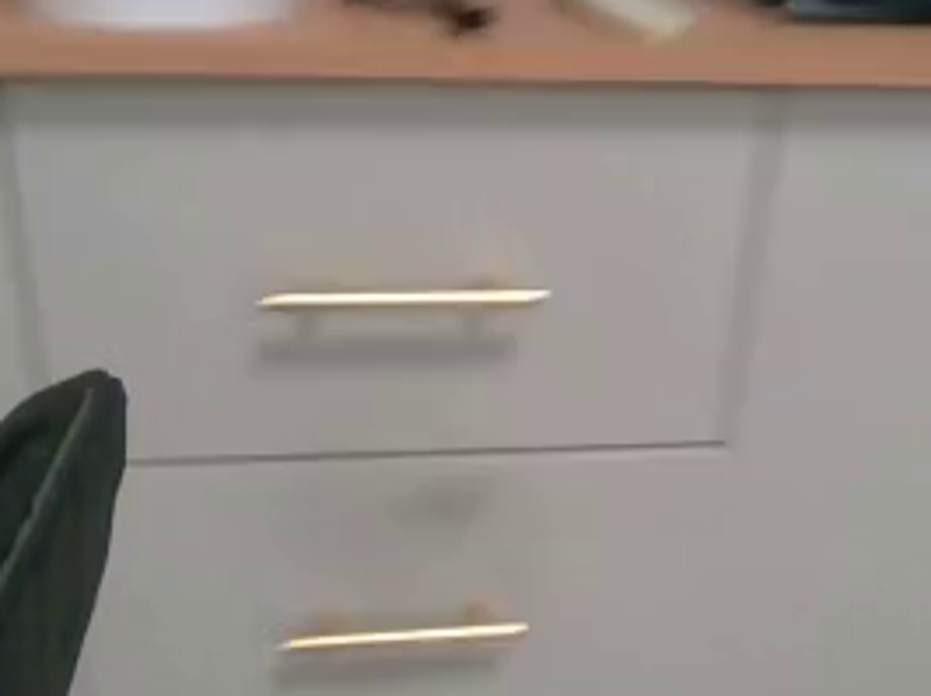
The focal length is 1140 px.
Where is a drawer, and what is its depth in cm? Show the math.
Pixel: (218, 197)
Edge pixels: (36, 274), (736, 274)
Size in pixels = 736 - 36 = 700 px
Real size: about 36.7 cm
Depth = focal length * real size / size in pixels = 1140 * 36.7 / 700 = 59.8 cm
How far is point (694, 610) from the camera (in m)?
0.736
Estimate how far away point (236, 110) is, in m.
0.544
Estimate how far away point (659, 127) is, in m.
0.573
